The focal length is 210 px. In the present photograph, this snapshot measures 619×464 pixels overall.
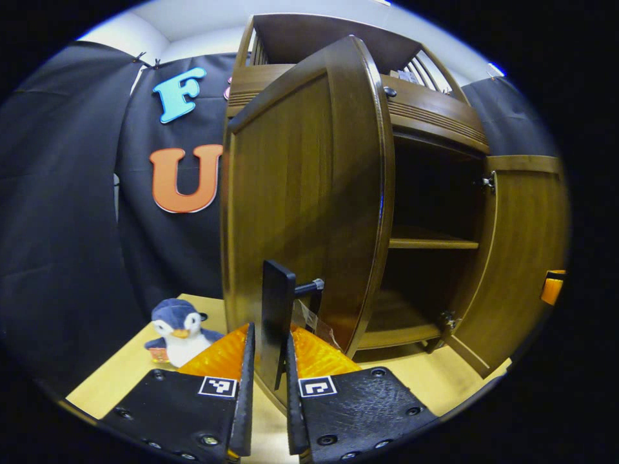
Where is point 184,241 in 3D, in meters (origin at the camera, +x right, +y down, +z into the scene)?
(-0.461, 0.043, 0.666)

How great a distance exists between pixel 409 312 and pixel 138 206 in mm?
1004

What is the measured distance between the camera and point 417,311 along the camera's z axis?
1.691 feet

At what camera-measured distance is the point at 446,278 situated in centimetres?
47.7

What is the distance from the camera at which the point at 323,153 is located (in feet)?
0.466

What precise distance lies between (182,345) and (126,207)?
65.8 cm

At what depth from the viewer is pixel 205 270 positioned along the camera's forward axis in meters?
0.711

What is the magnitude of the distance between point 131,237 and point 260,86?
0.781 meters

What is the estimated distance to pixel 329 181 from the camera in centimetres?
14.2

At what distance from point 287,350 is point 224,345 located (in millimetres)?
37

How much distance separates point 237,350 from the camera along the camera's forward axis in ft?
0.301

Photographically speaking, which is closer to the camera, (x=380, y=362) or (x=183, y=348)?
(x=183, y=348)

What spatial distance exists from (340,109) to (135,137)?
33.21 inches

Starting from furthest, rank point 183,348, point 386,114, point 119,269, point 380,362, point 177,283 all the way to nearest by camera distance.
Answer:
point 177,283 → point 119,269 → point 380,362 → point 183,348 → point 386,114

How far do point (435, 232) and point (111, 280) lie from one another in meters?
1.056

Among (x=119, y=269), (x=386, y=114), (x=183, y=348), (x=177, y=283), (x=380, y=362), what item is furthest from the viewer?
(x=177, y=283)

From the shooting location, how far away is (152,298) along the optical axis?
670 mm

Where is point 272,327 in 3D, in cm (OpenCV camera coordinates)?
(-2.2, 7.2, 12.1)

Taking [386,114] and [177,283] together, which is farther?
[177,283]

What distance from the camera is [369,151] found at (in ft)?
0.370

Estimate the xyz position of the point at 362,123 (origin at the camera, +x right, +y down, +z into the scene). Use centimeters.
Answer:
(3.7, -7.7, 11.2)

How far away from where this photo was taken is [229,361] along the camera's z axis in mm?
79

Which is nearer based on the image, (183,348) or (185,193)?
(183,348)
